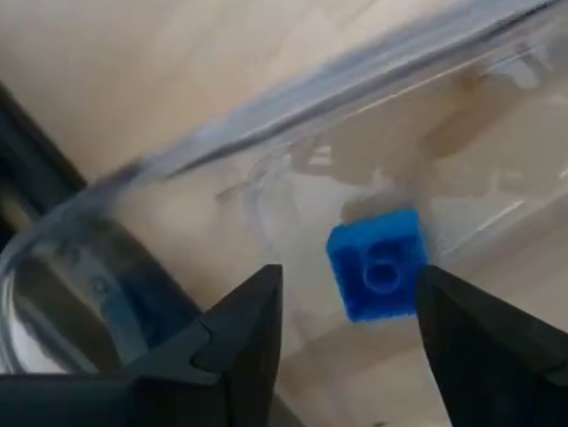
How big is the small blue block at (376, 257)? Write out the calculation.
Physical span ≈ 3.6 cm
Opposite edges: (369, 219), (389, 316)
Span in the image = √((389 − 369)² + (316 − 219)²) = 99 px
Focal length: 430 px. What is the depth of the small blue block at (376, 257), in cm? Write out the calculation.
Distance from the camera = focal length × physical span ÷ span in the image = 430 × 3.6 ÷ 99 = 15.6 cm
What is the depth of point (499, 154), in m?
0.15
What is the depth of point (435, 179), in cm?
16.1
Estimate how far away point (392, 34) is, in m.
0.15
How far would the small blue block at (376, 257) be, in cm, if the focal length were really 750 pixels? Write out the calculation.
Distance from the camera = focal length × physical span ÷ span in the image = 750 × 3.6 ÷ 99 = 27.3 cm
